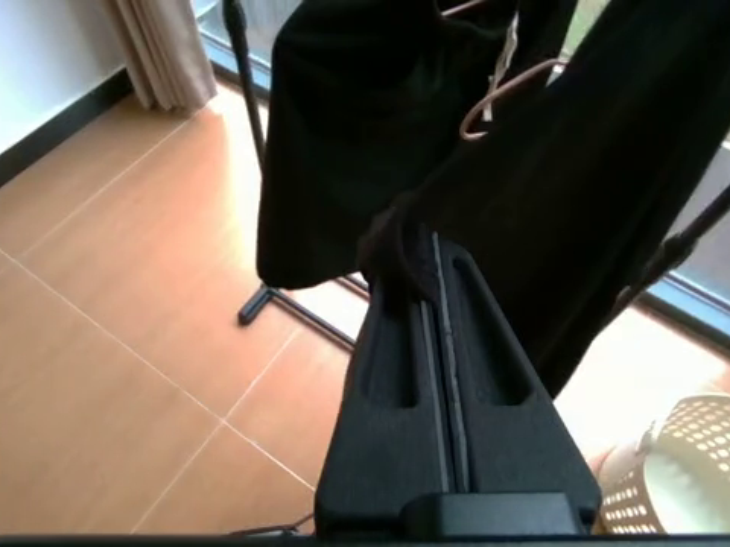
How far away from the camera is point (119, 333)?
4.357 feet

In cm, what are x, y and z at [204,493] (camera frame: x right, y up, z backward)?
(-36.9, -50.8, -116.3)

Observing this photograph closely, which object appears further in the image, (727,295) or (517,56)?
(727,295)

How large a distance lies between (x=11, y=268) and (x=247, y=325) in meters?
0.68

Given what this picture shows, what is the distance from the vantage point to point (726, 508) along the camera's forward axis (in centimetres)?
101.7

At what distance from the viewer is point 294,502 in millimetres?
1151

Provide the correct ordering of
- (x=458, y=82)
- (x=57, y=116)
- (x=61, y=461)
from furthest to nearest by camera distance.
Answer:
1. (x=57, y=116)
2. (x=61, y=461)
3. (x=458, y=82)

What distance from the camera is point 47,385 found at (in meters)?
1.27

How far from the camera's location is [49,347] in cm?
131.3

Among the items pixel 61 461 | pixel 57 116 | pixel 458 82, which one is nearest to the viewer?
pixel 458 82

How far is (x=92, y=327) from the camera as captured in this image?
52.54 inches

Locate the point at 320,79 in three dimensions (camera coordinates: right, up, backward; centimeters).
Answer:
(-4.6, 20.3, -51.9)

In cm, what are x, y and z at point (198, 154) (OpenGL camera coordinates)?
(-51.9, 37.6, -157.8)

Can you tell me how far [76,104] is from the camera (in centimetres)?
166.0

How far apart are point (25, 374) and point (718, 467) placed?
1680 mm

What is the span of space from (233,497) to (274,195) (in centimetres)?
83.7

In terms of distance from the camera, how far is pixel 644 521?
38.87 inches

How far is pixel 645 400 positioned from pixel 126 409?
1297 mm

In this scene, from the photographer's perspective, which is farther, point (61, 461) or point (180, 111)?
point (180, 111)

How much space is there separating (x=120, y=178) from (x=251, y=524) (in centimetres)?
106.6

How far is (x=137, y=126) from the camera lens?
161.7cm

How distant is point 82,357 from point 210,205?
53.5cm

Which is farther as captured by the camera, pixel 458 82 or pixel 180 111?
pixel 180 111
